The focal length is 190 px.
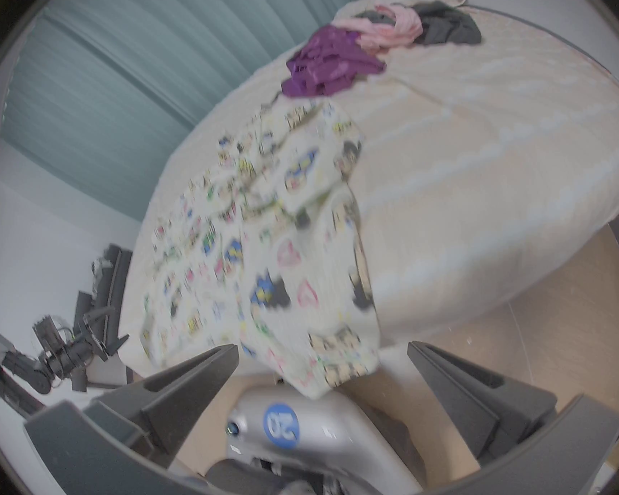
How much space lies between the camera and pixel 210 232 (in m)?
0.303

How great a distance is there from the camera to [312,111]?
0.275m

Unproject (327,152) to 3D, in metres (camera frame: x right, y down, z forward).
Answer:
(0.019, -0.106, 0.195)

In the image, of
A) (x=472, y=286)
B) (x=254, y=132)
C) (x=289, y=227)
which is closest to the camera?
(x=472, y=286)

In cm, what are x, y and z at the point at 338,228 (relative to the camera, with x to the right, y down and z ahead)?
(2.7, -1.9, 17.6)

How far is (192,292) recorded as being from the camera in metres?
0.275

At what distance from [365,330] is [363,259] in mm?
62

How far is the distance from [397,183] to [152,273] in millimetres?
585

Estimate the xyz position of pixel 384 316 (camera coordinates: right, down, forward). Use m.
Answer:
(0.062, 0.056, 0.141)

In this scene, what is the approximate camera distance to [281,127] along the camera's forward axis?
286 millimetres

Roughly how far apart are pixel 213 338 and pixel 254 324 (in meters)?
0.082

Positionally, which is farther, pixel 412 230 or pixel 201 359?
pixel 412 230

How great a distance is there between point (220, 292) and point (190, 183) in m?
0.427

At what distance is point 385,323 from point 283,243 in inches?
4.75

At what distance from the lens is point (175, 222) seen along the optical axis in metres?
0.445

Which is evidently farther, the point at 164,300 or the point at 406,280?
the point at 164,300

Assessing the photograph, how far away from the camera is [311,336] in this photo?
16.2 cm

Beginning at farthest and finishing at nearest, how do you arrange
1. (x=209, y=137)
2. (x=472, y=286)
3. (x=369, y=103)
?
(x=209, y=137) → (x=369, y=103) → (x=472, y=286)

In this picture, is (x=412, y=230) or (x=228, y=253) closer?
(x=412, y=230)

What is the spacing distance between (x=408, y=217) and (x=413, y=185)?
3.4 centimetres

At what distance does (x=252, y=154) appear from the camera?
0.945ft

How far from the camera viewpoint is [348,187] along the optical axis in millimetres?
191

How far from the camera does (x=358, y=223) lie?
17.0 cm
